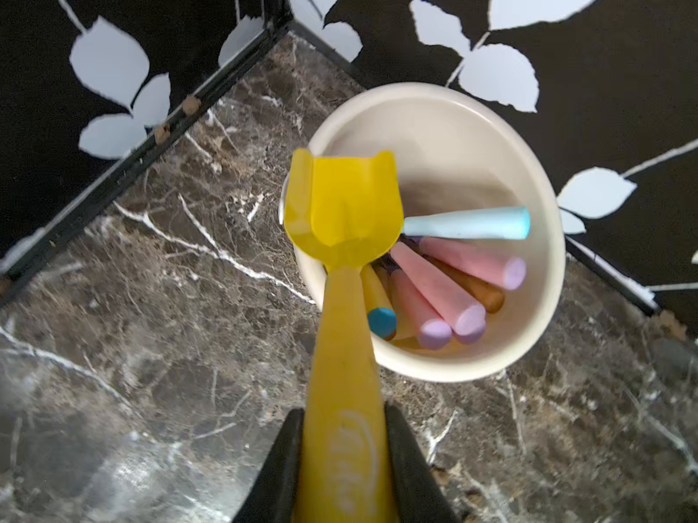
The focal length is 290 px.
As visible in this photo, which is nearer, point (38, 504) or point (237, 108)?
point (38, 504)

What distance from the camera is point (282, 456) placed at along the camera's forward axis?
0.217 feet

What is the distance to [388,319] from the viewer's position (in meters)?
0.215

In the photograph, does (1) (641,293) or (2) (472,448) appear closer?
(2) (472,448)

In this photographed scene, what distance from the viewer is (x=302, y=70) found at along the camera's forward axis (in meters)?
0.431

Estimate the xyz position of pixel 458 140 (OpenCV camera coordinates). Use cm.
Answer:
(9.8, -10.3, 26.6)

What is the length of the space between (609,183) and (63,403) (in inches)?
26.90

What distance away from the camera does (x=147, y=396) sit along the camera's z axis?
0.308 meters

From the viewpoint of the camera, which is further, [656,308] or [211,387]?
[656,308]

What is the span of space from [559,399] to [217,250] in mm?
490

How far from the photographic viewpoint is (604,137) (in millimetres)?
358

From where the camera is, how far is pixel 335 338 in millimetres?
97

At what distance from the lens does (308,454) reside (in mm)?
69

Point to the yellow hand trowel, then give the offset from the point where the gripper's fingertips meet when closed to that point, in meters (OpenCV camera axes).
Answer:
(345, 203), offset (0.001, -0.080, 0.076)

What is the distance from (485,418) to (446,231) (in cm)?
26.3

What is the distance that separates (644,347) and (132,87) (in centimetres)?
78.4

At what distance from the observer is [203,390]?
12.65 inches

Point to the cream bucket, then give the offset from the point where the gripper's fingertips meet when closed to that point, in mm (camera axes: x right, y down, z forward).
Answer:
(447, 149), offset (96, -148, 183)

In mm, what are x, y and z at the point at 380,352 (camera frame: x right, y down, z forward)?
(19, 54, 188)
